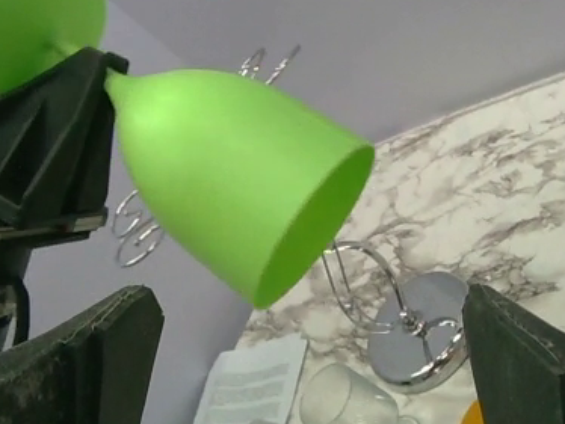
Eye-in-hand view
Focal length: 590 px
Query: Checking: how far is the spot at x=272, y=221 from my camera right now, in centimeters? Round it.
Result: Somewhere near 20 cm.
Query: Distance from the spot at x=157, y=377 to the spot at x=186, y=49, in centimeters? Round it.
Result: Straight line: 55 cm.
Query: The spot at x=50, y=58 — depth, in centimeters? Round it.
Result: About 29 cm from the camera.
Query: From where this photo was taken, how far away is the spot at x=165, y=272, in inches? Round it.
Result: That's 38 in.
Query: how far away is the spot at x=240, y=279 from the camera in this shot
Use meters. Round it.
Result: Its depth is about 0.22 m.
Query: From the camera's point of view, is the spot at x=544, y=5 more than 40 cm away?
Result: Yes.
